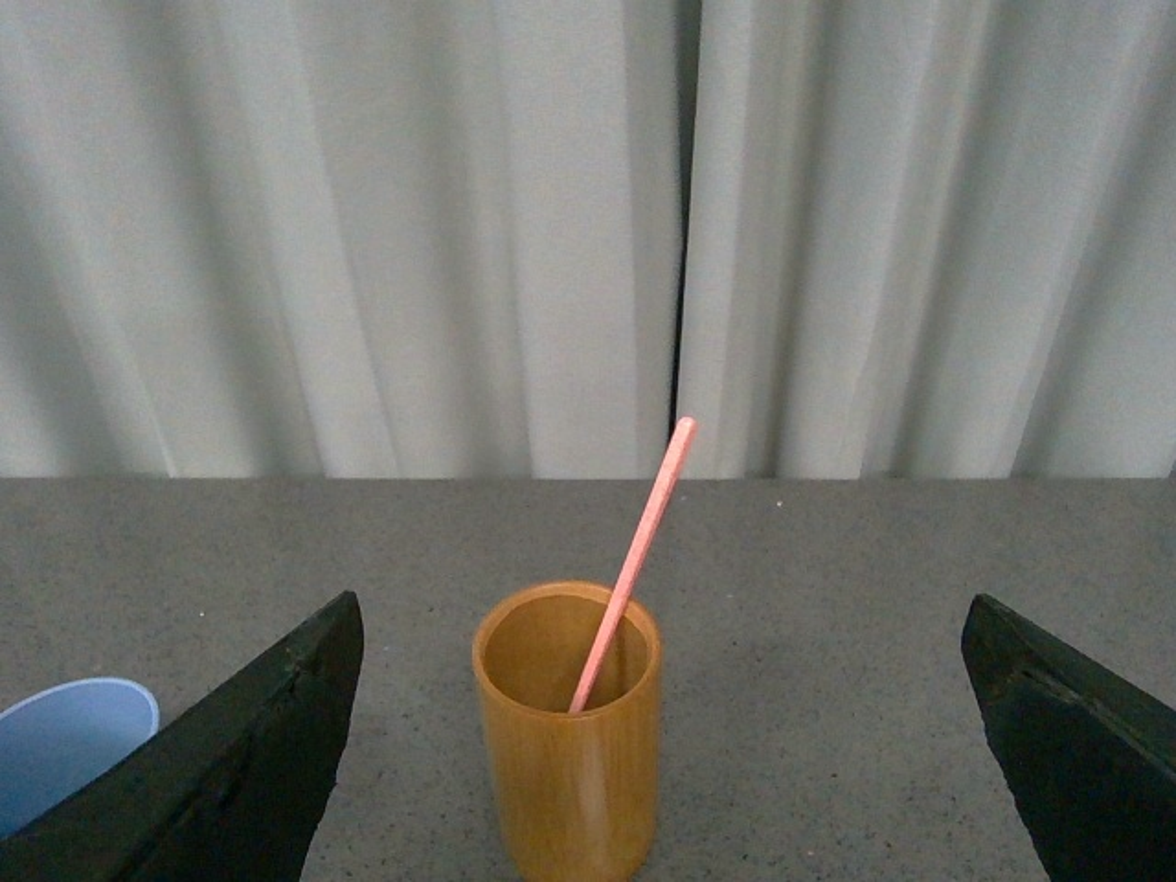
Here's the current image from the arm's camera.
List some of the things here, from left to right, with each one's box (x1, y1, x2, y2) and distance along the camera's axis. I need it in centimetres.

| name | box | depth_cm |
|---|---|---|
| white curtain | [0, 0, 1176, 478] | 58.1 |
| blue cup | [0, 678, 160, 838] | 31.8 |
| orange cup | [472, 581, 662, 882] | 29.9 |
| pink straw | [570, 417, 696, 713] | 30.7 |

